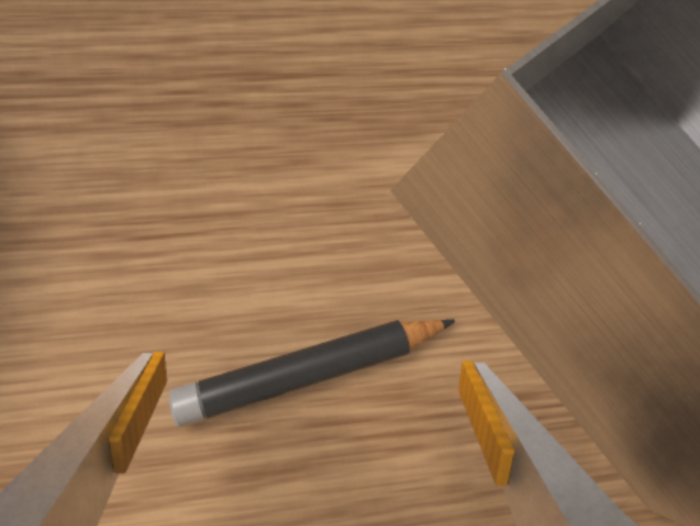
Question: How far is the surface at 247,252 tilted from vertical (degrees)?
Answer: 90°

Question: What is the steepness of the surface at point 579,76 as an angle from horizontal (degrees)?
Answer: 0°

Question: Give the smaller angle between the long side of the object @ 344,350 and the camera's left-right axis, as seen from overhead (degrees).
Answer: 17°

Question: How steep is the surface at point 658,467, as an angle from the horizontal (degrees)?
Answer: 90°

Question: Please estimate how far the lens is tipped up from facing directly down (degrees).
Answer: 13°

